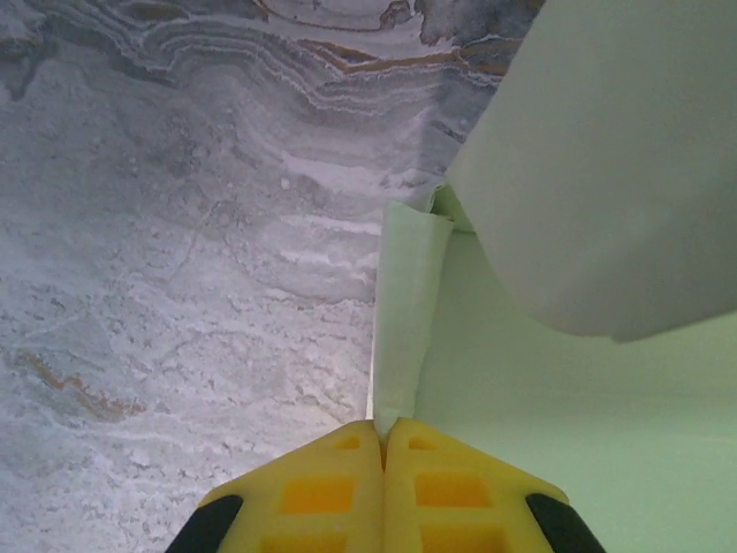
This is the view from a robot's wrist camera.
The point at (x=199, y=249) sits 124 mm from the camera.
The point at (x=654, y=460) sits 135 mm from the camera.
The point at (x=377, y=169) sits 127 mm from the camera.
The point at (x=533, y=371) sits 132 mm from the camera.
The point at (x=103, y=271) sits 121 mm from the camera.
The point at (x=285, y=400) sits 127 mm from the camera.
